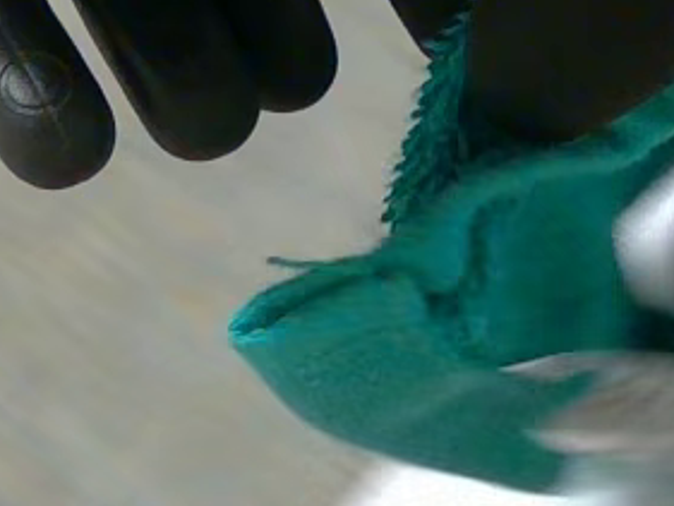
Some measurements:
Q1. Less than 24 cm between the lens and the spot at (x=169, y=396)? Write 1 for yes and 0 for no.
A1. 0

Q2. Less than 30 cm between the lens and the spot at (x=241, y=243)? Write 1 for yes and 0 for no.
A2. 0

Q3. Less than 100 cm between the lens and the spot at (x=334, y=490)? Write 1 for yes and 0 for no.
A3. 1

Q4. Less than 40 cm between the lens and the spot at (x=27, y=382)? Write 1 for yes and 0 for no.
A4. 0

